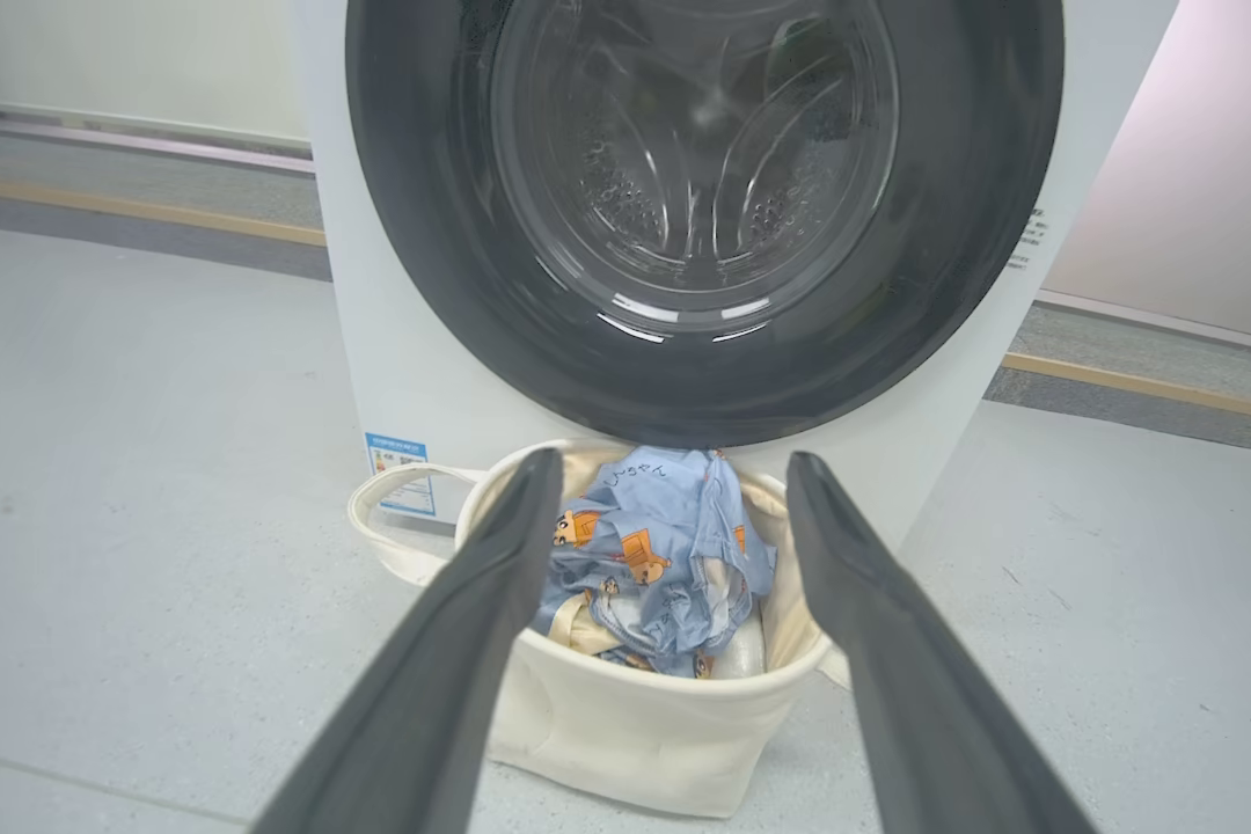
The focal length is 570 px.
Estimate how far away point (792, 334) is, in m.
0.487
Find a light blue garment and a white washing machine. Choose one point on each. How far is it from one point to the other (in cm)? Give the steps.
Light blue garment: at (660, 548), depth ≈ 44.6 cm
White washing machine: at (686, 204), depth ≈ 48.5 cm
Gap in the image plane ≈ 28.3 cm
Depth gap = 48.5 − 44.6 = 3.9 cm
Distance = √(gap in the image plane² + depth gap²) = √(28.3² + 3.9²) = 28.6 cm
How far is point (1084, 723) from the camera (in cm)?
62.9
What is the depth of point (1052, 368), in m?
1.231
